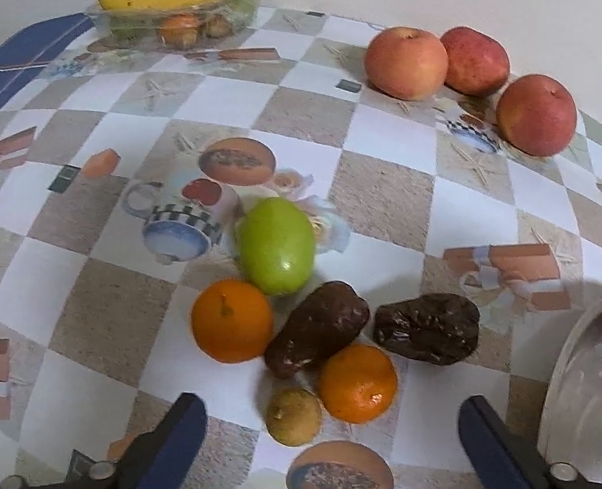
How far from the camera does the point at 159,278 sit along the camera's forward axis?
0.191 meters

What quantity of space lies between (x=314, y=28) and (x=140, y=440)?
0.415 metres

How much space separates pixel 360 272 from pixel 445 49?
0.720 feet

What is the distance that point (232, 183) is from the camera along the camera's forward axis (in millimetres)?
226

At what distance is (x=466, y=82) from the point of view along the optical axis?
0.296 meters

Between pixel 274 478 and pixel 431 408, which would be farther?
pixel 431 408

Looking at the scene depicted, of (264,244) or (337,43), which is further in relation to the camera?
(337,43)

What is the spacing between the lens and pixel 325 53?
328 millimetres

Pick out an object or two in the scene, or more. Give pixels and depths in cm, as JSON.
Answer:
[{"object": "green fruit", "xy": [274, 252], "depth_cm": 16.7}, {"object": "small yellow fruit", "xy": [294, 416], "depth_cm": 13.8}]

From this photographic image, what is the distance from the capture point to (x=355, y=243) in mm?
210

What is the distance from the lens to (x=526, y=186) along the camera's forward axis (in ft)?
0.804

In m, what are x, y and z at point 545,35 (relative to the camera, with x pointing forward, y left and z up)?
(0.299, -0.277, 0.266)

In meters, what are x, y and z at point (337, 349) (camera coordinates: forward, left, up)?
(0.154, -0.016, -0.047)

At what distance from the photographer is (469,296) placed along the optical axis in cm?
19.7

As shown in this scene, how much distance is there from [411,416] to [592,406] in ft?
0.462

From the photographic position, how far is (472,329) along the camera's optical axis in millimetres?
156

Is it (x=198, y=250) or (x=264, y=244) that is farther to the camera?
(x=198, y=250)

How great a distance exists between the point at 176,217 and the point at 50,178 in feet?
0.409
